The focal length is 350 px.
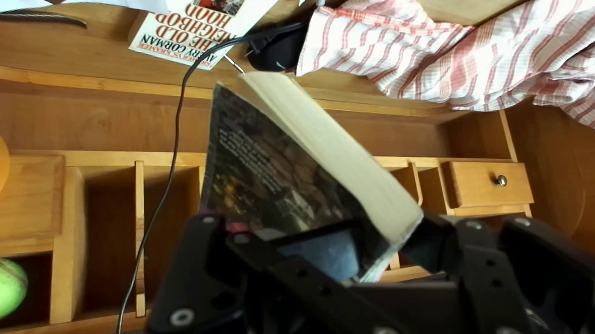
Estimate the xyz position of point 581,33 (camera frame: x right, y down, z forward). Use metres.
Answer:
(0.387, -0.182, 0.472)

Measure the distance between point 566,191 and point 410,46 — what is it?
18.78 inches

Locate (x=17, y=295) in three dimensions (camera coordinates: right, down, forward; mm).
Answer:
(-281, 129, 348)

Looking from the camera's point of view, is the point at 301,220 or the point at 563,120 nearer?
the point at 301,220

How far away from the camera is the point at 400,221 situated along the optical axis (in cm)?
13.7

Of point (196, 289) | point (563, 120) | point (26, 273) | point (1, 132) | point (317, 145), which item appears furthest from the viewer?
point (563, 120)

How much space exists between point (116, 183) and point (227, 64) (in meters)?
0.221

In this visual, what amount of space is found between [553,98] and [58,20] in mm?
777

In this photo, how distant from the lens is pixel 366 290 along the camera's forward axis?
94 millimetres

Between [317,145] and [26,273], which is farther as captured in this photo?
[26,273]

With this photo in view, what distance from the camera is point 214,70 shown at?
511 millimetres

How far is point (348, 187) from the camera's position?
0.142 m

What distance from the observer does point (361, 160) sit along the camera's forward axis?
0.153 m

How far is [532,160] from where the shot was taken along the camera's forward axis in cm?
74.0

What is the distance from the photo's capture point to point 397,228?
13.5 centimetres

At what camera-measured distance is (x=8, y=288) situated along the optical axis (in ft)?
1.115

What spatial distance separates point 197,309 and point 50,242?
0.343 meters

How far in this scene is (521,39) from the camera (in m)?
0.484

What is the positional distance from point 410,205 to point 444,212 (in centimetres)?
48.9

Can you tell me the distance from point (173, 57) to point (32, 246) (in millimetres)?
258

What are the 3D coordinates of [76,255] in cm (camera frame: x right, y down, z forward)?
(-23.4, 9.4, 36.7)

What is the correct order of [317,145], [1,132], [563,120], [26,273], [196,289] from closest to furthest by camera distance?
[196,289], [317,145], [26,273], [1,132], [563,120]
